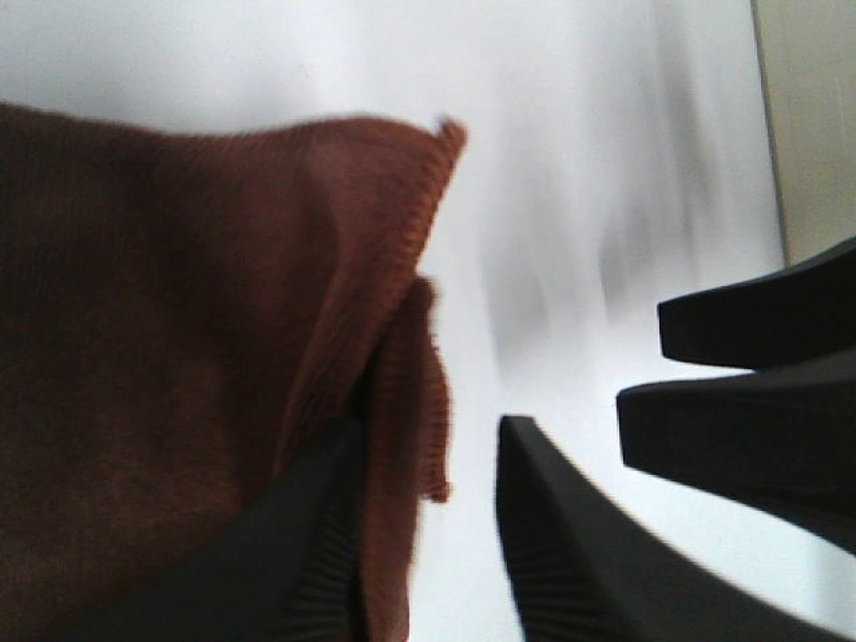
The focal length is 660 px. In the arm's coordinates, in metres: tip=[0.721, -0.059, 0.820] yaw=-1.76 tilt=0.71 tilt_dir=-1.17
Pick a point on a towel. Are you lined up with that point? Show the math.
Towel: at (153, 327)
Where the gripper would land if lowered straight down: (254, 405)
Error right in the image ≈ -0.026 m
Error up in the image ≈ 0.022 m
Image right, in the arm's axes = (cos(yaw), sin(yaw)) = (cos(-1.76), sin(-1.76)) = (-0.188, -0.982)
Image up, in the arm's axes = (-sin(yaw), cos(yaw)) = (0.982, -0.188)
Move = error right · image right + error up · image up = -0.026 · (-0.188, -0.982) + 0.022 · (0.982, -0.188) = (0.026, 0.021) m
New position = tip + move = (0.721, -0.059) + (0.026, 0.021) = (0.747, -0.038) m
Length of the move = √(0.026² + 0.021²) = 0.033 m
Lined up (within 0.02 m)? 0.033 ≥ 0.02, so no
